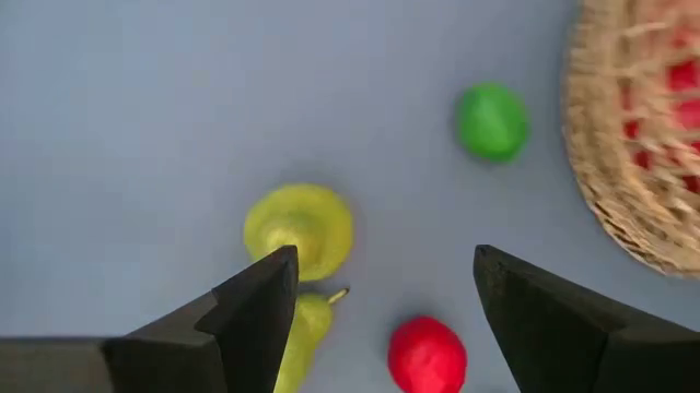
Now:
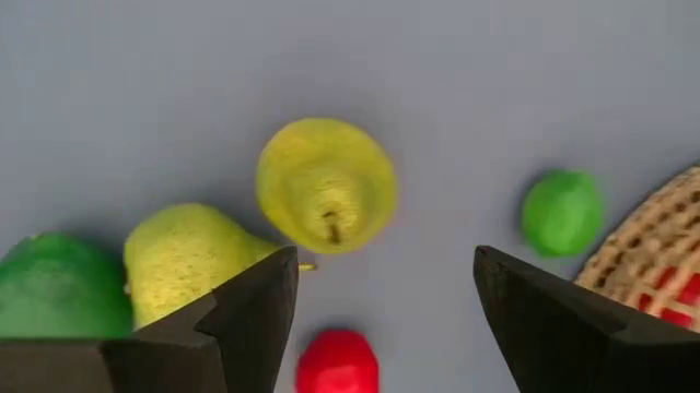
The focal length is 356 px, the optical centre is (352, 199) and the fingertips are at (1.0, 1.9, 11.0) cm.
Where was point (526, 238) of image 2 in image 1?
[475, 152]
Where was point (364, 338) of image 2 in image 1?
[433, 316]
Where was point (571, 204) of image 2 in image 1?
[487, 113]
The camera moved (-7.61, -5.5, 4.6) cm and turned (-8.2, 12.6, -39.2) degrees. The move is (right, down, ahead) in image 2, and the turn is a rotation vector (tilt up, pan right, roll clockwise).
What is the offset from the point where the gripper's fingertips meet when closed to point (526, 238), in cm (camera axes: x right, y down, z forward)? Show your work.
In image 1: (475, 152)
Lens distortion: small
With the camera's turn undone = (475, 152) rotated by (8.2, -12.6, 39.2) degrees = (417, 167)
Disparity in x = 417 - 526 = -109 px
Pixels from centre = 417 - 352 = 65 px
Depth = (focal length × move right - pixels from centre × move ahead) / disparity = (356 × (-7.61) - 65 × 4.6) / (-109) = (-2709.16 - 299) / (-109) = -3008.16 / (-109) = 27.6 cm
Right of the camera = (x - centre x) × depth / focal length = (526 - 352) × 27.6 / 356 = 13.5 cm
Down from the camera = (y - centre y) × depth / focal length = (238 - 199) × 27.6 / 356 = 3.0 cm
From the fingertips = (right, down, depth) - fingertips = (13.5, 3.0, 27.6) - (1.0, 1.9, 11.0) = (12.5, 1.1, 16.6) cm
Between the fingers? no
